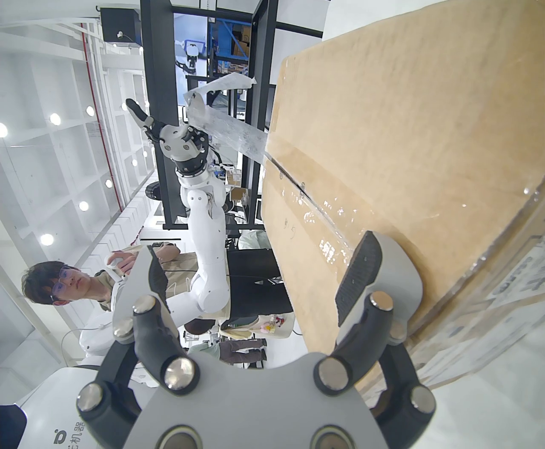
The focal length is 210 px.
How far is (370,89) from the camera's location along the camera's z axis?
0.372ft

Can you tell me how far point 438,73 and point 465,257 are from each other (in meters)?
0.08

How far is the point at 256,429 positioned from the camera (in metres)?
0.05

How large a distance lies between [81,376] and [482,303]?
1.896 feet

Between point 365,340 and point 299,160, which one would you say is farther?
point 299,160

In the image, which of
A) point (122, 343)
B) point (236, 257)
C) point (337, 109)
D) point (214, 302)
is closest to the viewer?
point (122, 343)

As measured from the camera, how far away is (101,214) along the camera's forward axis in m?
4.08

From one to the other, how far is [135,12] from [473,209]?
13.259 ft

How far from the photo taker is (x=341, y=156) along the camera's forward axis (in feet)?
0.46

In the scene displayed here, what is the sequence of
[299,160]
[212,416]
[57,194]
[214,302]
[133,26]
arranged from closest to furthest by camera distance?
[212,416], [299,160], [214,302], [133,26], [57,194]

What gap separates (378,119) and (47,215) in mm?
4310

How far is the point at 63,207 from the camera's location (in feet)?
10.39

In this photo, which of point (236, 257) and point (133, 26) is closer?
point (236, 257)

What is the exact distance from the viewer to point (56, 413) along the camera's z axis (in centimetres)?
29.1

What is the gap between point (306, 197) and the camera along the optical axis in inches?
7.53

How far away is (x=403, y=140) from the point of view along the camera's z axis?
0.307ft

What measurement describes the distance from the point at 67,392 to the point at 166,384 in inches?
19.45

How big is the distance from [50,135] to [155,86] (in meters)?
3.90

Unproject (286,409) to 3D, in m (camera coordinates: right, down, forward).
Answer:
(0.005, 0.046, 0.050)

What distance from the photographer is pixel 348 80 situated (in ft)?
0.44

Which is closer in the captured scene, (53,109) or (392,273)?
(392,273)

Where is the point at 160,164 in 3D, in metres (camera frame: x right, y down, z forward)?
(-0.342, -0.189, 0.646)

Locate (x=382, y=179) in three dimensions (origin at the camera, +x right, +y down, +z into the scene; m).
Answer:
(0.061, -0.024, 0.107)
